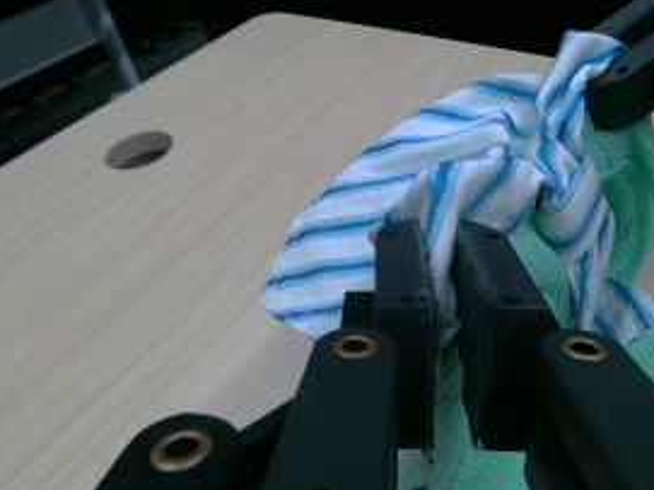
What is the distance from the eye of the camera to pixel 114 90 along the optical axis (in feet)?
6.613

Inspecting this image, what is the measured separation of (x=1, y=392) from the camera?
272 mm

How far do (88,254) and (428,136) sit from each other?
0.831ft

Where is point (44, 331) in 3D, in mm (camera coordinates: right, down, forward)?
(-147, 46, 296)

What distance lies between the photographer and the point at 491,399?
78mm

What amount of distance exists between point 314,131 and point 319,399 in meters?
0.345

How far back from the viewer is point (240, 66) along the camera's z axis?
1.605ft

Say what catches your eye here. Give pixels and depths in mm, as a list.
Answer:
- striped cloth (447, 201): 124 mm

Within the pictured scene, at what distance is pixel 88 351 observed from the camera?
0.281 meters

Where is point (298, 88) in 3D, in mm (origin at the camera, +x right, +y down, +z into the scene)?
(-23, -132, 444)

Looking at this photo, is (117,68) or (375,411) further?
(117,68)

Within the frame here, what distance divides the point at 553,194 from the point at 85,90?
222.8 centimetres

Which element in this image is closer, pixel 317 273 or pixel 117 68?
pixel 317 273

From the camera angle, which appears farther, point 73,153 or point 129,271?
point 73,153

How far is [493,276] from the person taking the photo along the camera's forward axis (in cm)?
8.3

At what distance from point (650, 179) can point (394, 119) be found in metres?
0.242

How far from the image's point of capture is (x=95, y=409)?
0.838 feet

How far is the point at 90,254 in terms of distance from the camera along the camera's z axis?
33.4 cm
